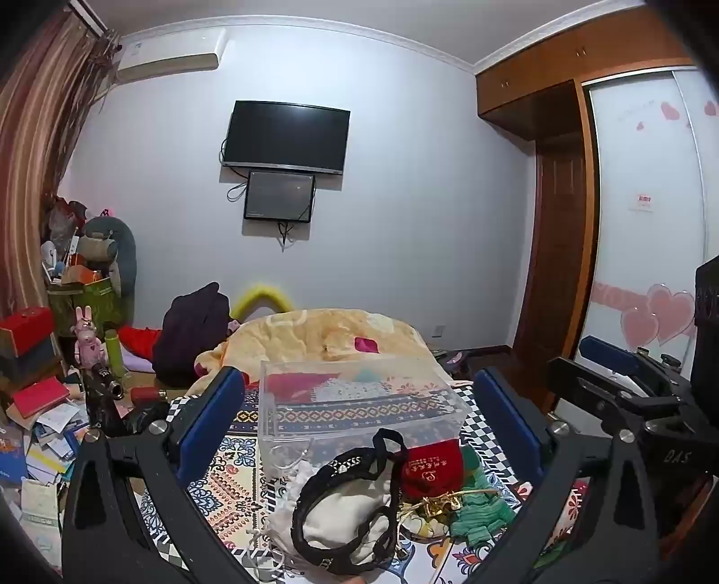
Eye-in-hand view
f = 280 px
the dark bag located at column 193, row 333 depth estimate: 0.79 m.
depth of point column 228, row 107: 1.31 m.
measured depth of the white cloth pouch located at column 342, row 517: 0.17 m.
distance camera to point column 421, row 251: 1.89 m.
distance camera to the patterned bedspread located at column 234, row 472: 0.25 m.
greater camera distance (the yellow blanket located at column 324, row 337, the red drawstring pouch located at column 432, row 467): The yellow blanket.
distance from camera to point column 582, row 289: 1.08 m.
